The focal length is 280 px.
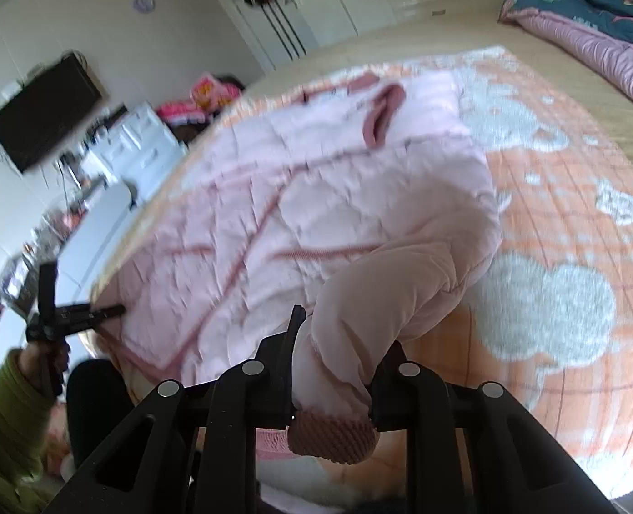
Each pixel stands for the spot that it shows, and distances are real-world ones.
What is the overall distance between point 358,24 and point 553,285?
8.859ft

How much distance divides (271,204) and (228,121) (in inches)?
26.29

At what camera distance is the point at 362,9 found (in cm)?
170.5

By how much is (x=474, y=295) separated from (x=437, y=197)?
0.091 metres

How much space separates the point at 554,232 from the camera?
0.175 meters

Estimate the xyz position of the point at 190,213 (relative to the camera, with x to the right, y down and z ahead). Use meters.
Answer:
(-0.234, -0.078, 0.476)

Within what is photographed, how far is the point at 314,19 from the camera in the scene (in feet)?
6.158

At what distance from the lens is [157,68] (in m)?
1.672

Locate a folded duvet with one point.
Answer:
[614, 38]

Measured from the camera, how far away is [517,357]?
0.142m

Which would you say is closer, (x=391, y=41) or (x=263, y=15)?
(x=391, y=41)

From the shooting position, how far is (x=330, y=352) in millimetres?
80

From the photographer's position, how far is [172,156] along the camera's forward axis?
1.570m

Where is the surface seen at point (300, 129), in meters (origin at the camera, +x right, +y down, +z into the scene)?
(-0.025, -0.191, 0.390)

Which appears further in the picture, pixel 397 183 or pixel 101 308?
pixel 101 308

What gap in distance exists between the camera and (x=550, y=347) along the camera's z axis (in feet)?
0.432

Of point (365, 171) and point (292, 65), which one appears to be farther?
point (292, 65)

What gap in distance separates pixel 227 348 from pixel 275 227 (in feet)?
0.508
